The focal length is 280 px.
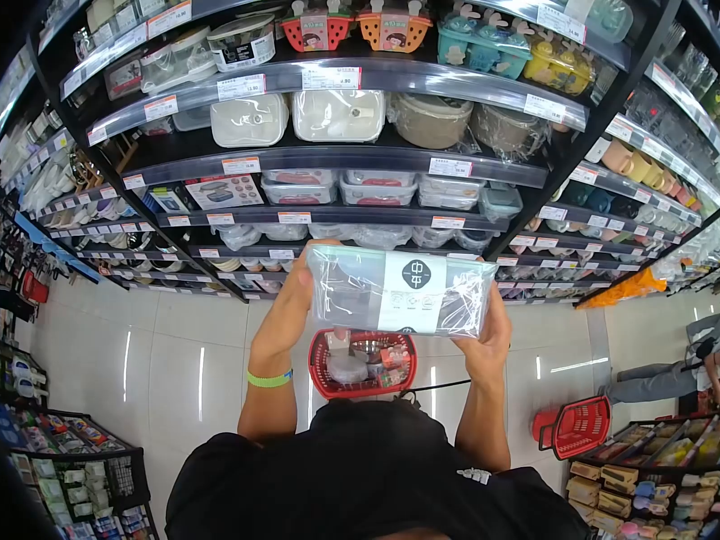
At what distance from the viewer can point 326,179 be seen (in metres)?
0.648

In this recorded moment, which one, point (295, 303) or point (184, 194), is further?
point (184, 194)

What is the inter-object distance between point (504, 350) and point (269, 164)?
1.874ft

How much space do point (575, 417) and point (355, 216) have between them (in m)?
1.896

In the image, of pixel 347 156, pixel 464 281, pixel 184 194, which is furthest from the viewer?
pixel 184 194

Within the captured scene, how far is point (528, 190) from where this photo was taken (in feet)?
2.136

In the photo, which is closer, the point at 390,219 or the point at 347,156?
the point at 347,156

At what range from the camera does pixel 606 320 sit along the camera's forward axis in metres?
1.471

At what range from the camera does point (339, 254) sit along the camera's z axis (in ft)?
0.732

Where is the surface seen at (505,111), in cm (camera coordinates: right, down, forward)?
(30.0, -33.8, 45.4)

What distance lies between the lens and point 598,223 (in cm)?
64.3

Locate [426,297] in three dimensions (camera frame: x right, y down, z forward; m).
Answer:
(0.053, 0.023, 0.219)

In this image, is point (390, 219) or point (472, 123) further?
point (390, 219)

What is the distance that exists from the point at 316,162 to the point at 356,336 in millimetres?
920

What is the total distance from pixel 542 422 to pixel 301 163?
175.4 centimetres

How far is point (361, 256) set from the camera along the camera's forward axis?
8.58 inches

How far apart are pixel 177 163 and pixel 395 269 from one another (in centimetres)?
67.7

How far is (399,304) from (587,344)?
7.053 feet

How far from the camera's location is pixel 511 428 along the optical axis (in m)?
1.286

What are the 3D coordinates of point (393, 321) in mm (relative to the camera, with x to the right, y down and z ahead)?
(28, 42, 225)

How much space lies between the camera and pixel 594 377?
4.494ft

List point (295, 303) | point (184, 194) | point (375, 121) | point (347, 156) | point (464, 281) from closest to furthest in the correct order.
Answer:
1. point (464, 281)
2. point (295, 303)
3. point (375, 121)
4. point (347, 156)
5. point (184, 194)

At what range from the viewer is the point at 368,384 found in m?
1.241
